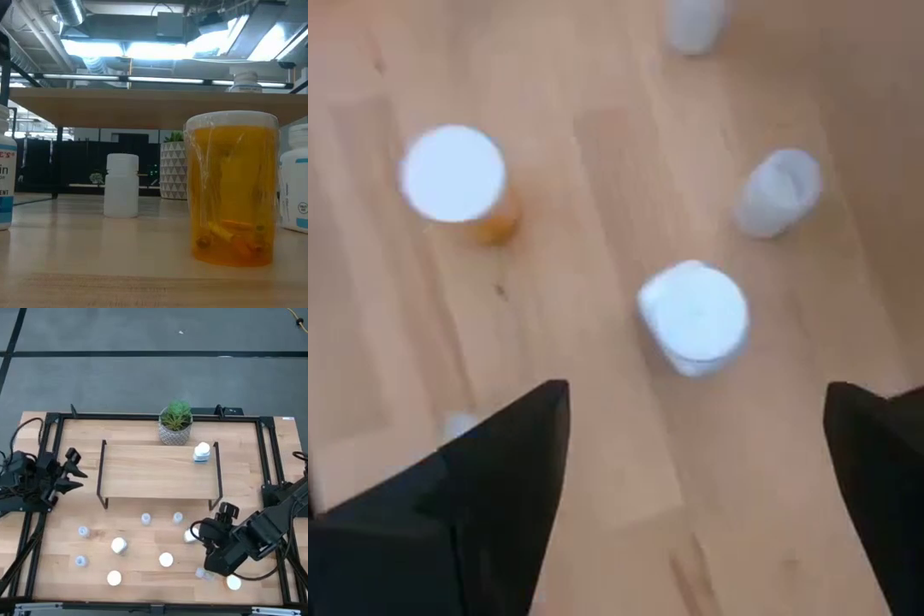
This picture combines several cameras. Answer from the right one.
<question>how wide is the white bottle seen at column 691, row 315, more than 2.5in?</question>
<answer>No.</answer>
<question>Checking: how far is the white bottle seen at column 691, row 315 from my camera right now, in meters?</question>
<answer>About 0.229m from the camera.</answer>
